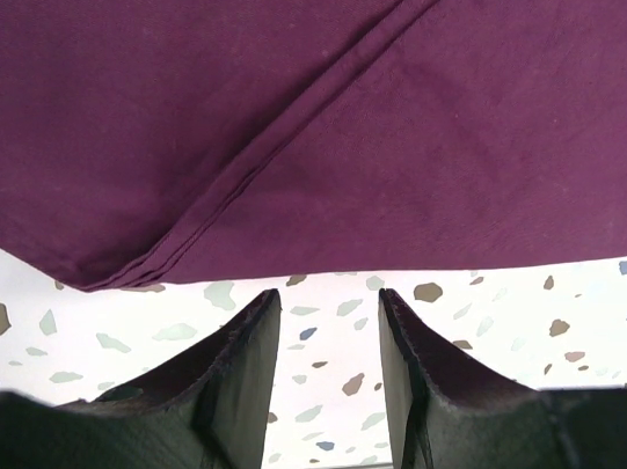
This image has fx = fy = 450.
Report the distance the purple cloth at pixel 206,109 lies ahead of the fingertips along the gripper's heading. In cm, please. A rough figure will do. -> 6 cm more.
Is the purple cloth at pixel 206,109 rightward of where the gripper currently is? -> no
